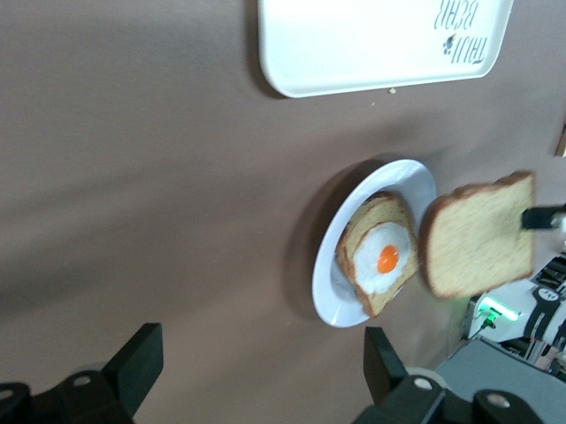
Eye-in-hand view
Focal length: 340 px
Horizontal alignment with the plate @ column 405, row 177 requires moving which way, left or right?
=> right
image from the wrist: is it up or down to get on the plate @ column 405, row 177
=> up
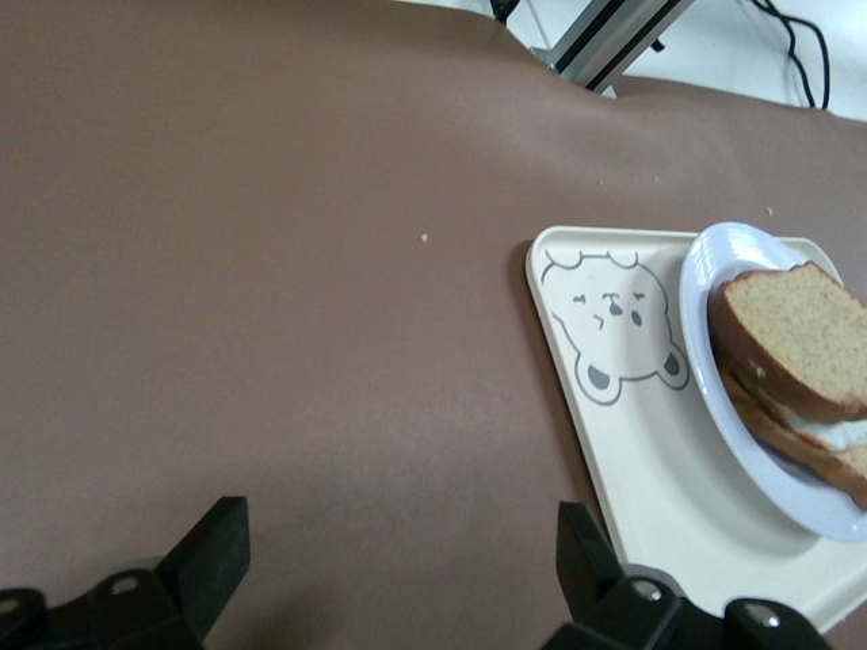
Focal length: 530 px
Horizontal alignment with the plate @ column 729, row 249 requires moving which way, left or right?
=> right
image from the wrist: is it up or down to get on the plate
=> up
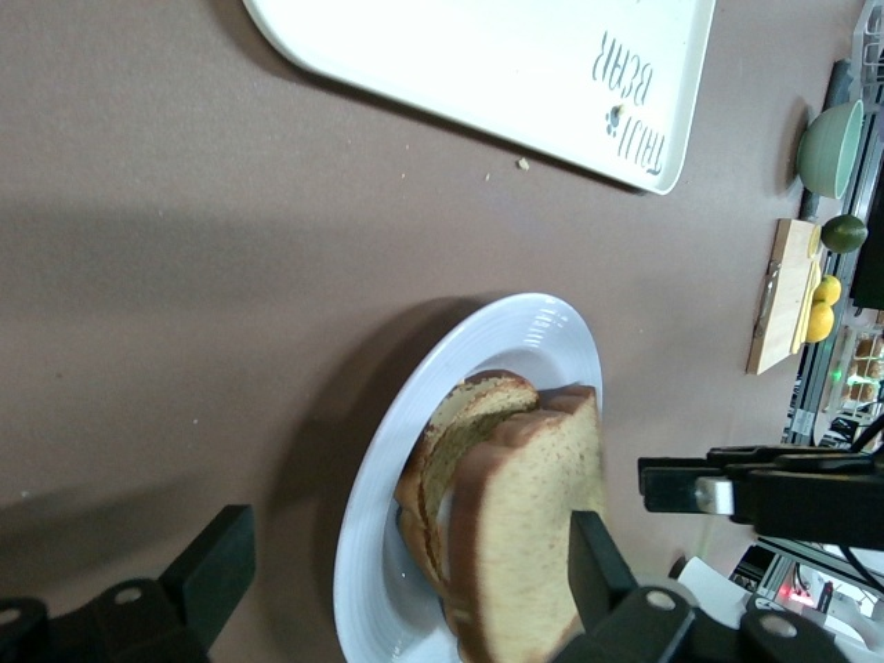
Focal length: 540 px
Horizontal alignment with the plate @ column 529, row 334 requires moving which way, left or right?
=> right
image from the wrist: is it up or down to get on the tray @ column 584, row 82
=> up
